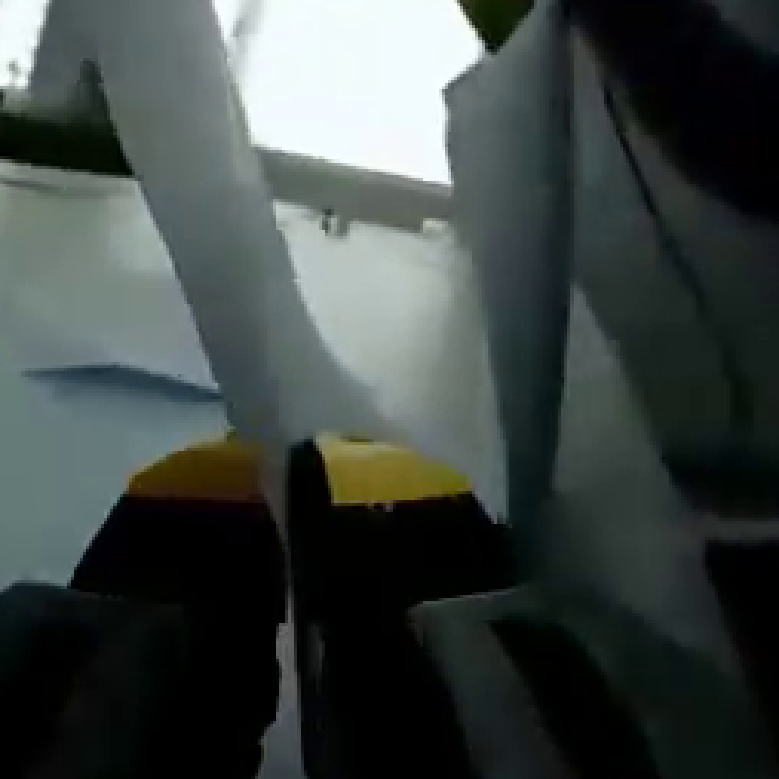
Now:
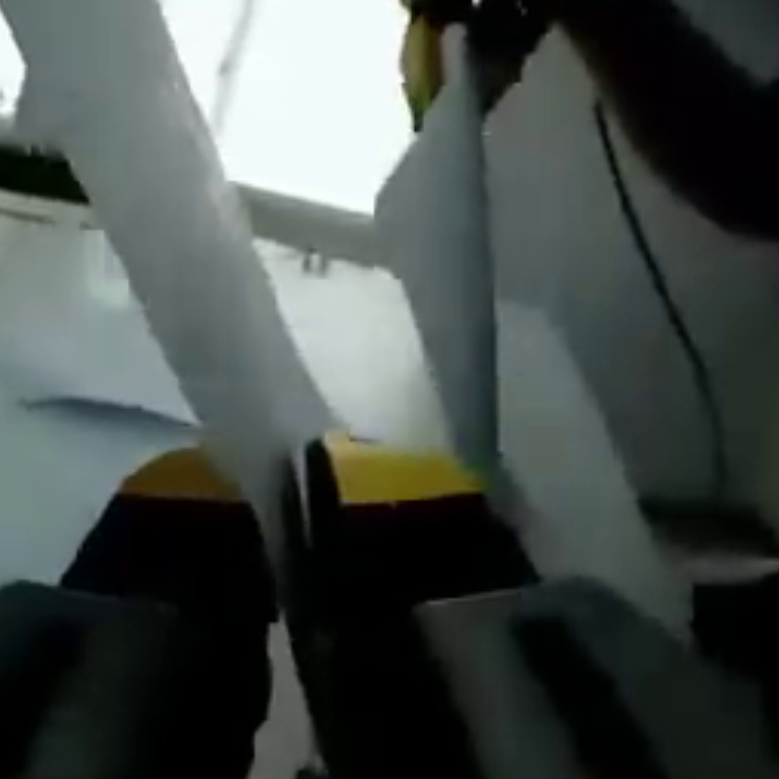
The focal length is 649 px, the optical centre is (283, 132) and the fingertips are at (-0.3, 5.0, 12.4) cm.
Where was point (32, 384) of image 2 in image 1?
[58, 354]
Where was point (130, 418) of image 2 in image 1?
[154, 389]
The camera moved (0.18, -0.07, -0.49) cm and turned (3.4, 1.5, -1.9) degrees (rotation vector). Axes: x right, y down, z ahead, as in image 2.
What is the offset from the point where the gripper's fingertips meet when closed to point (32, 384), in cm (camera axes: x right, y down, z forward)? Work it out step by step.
In image 1: (58, 354)
Lens distortion: too large to triangulate
Depth by eye ≈ 31.5 cm
Right of the camera ≈ -13.7 cm
Down from the camera ≈ 13.7 cm
From the fingertips = (right, down, depth) - fingertips = (-13.7, 13.7, 31.5) - (-0.3, 5.0, 12.4) = (-13.4, 8.7, 19.1) cm
Between the fingers? no
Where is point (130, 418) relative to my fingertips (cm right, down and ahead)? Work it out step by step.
In image 1: (154, 389)
Lens distortion: too large to triangulate
Depth by eye ≈ 31.5 cm
Right of the camera ≈ -8.2 cm
Down from the camera ≈ 15.2 cm
From the fingertips = (right, down, depth) - fingertips = (-8.2, 15.2, 31.5) - (-0.3, 5.0, 12.4) = (-7.9, 10.2, 19.1) cm
Between the fingers? no
